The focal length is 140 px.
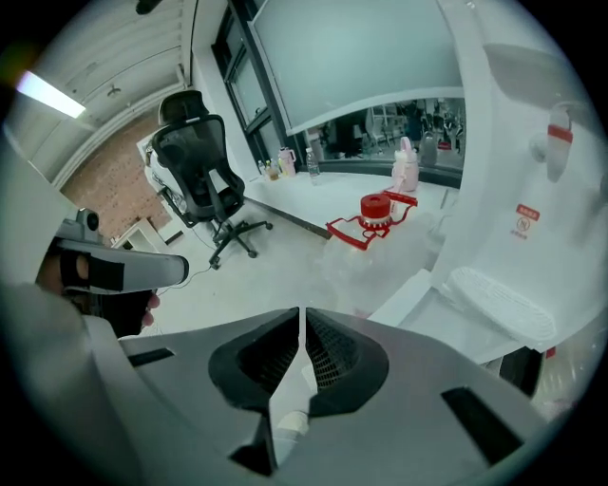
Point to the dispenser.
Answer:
[517,179]

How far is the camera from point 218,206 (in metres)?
0.896

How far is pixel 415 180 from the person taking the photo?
1.451 ft

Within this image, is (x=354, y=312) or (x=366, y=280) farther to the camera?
(x=354, y=312)

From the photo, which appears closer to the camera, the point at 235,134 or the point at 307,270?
the point at 307,270

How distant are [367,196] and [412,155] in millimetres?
357

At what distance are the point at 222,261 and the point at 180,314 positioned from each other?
1.929ft

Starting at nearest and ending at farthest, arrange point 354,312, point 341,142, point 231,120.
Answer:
point 354,312, point 341,142, point 231,120

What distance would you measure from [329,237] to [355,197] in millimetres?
420

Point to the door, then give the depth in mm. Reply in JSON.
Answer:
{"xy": [410, 292], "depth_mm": 218}

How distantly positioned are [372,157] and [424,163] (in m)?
0.394

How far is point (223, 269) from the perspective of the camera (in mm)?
1132

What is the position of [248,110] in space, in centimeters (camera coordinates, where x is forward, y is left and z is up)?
(138.4, 69.2, 163.7)

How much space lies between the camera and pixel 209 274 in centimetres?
113.3

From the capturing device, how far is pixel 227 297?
0.870 metres

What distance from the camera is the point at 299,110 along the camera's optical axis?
0.917m

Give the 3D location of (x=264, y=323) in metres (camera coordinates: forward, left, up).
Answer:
(0.080, 0.024, -0.052)

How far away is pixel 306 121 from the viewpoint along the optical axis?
954 millimetres

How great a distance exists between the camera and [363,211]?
284mm
